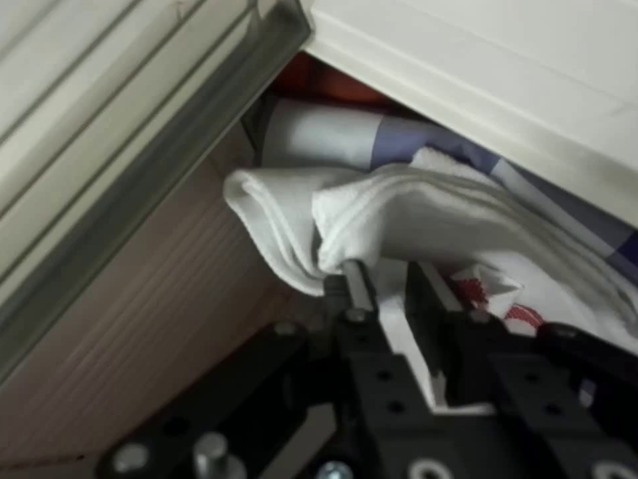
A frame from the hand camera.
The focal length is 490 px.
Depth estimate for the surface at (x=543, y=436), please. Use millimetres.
82 millimetres.
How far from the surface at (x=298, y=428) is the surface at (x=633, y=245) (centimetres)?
10.8 centimetres.
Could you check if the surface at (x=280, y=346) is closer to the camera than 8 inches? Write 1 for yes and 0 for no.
1
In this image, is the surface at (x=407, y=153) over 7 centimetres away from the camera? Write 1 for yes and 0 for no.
1
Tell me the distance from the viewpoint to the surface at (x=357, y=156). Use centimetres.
17.8 centimetres.
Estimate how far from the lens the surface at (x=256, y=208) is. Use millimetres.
176 millimetres.
